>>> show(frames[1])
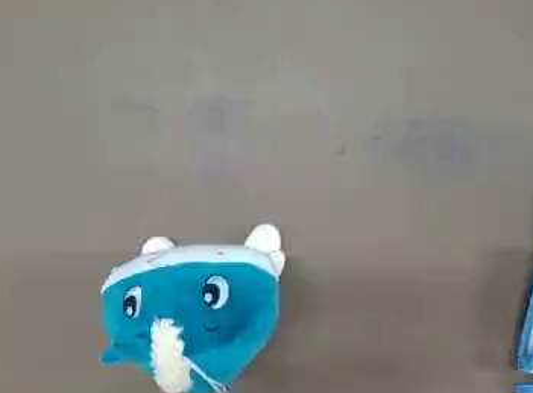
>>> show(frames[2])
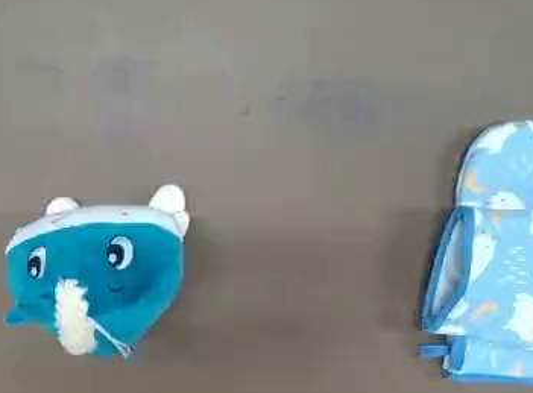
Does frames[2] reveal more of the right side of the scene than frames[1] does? yes
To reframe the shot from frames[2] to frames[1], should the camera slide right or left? left
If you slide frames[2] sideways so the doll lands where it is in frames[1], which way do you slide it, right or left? right
